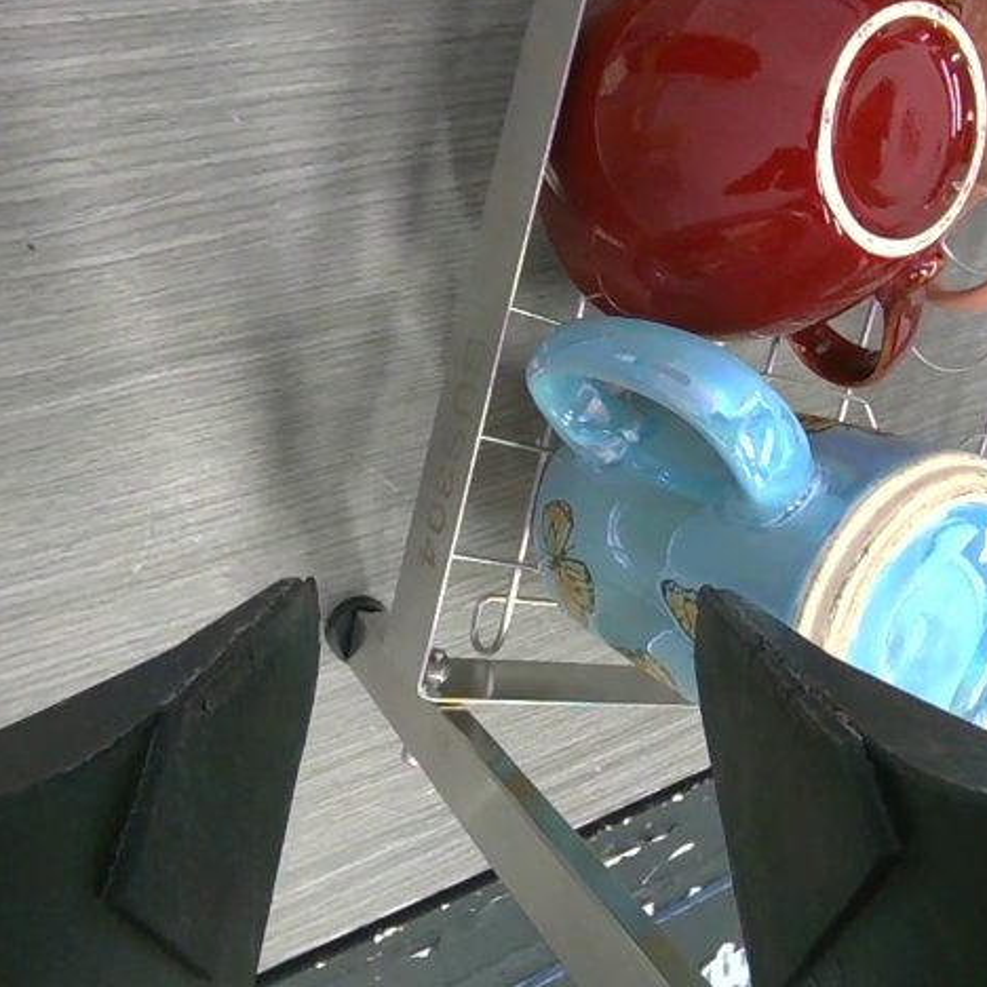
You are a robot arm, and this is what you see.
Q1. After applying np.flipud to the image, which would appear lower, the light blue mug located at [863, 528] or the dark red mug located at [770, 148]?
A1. The dark red mug

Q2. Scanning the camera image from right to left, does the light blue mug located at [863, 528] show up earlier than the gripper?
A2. Yes

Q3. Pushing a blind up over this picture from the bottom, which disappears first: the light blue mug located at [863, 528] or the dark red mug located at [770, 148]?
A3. The light blue mug

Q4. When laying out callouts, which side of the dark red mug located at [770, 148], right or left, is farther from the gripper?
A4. Right

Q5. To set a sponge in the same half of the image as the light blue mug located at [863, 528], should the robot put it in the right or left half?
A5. Right

